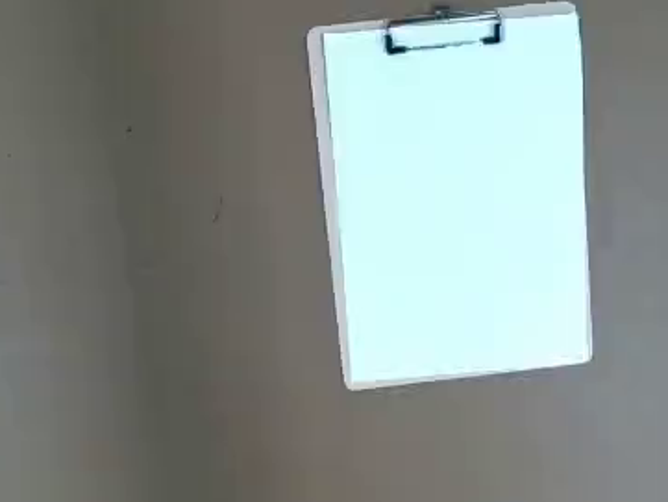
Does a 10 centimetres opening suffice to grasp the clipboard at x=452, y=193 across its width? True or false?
False

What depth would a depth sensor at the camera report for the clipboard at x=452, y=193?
About 60.6 centimetres

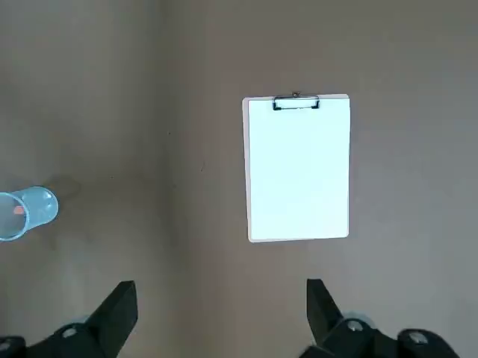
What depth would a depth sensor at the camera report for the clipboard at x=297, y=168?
About 61.6 centimetres

